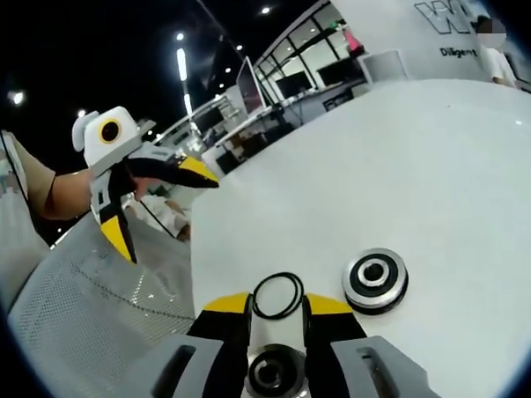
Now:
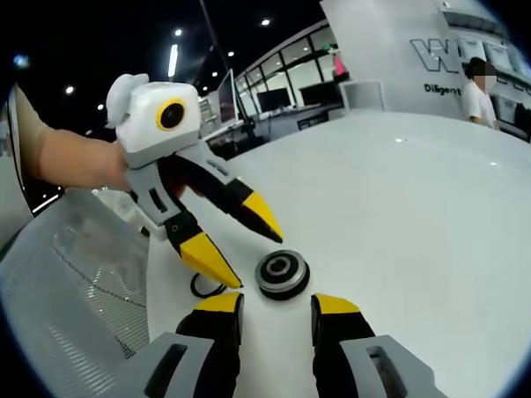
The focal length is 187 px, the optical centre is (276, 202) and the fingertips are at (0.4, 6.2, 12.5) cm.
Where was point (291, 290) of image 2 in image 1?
[388, 304]
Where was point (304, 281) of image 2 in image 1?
[403, 288]
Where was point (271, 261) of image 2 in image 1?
[364, 266]
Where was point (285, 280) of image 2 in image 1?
[384, 292]
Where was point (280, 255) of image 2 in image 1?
[373, 257]
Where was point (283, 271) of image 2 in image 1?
[380, 280]
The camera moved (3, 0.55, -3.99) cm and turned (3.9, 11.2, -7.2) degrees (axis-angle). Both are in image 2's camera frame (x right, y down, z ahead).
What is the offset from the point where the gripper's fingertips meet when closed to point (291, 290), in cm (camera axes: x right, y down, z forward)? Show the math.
Same point in image 1: (388, 304)
Lens distortion: too large to triangulate
Estimated depth ≈ 12.9 cm
Right of the camera ≈ 1.1 cm
Down from the camera ≈ 6.6 cm
From the fingertips = (right, down, depth) − fingertips = (1.1, 6.6, 12.9) − (0.4, 6.2, 12.5) = (0.7, 0.4, 0.4) cm
Would the fingertips close on that exact spot? yes
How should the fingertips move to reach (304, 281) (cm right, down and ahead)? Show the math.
Same point in image 1: (403, 288)
Lens distortion: too large to triangulate
Estimated depth ≈ 13.3 cm
Right of the camera ≈ 2.1 cm
Down from the camera ≈ 6.0 cm
From the fingertips = (right, down, depth) − fingertips = (2.1, 6.0, 13.3) − (0.4, 6.2, 12.5) = (1.7, -0.2, 0.8) cm
Would the fingertips close on that exact spot? maybe
